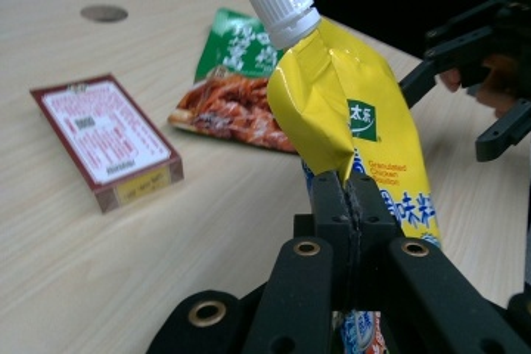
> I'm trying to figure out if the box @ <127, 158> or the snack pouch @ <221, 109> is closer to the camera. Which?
The box.
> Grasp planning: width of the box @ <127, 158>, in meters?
0.059 meters.
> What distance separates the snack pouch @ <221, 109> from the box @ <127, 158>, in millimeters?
98 millimeters.
